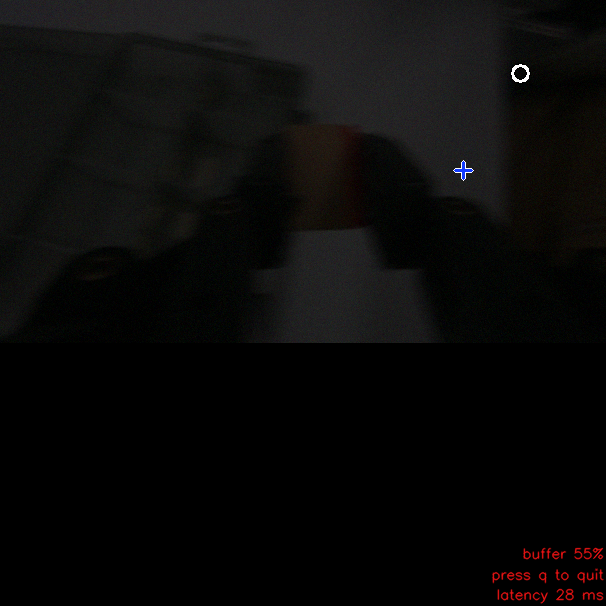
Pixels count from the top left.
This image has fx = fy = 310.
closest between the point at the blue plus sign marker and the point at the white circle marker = The point at the blue plus sign marker
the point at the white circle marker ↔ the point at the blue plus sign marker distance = 16 centimetres
